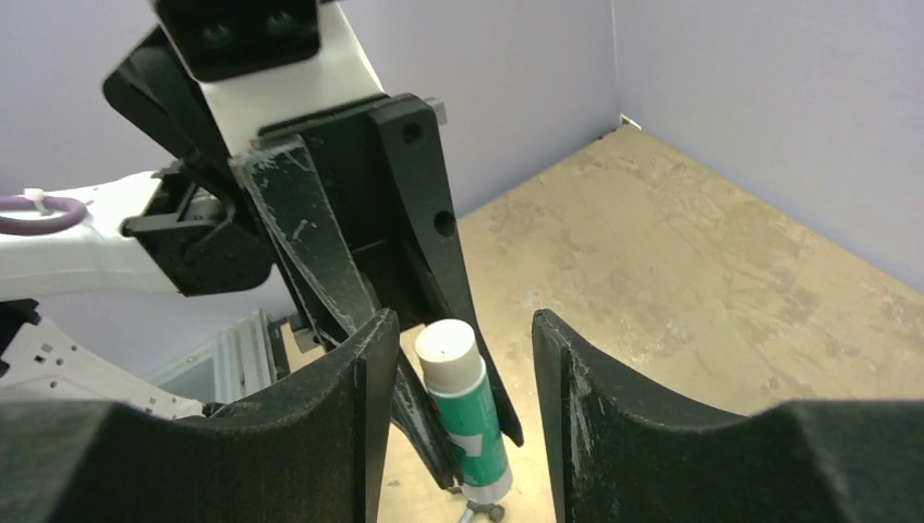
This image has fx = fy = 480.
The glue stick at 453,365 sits 1.5 centimeters from the gripper's fingertips.
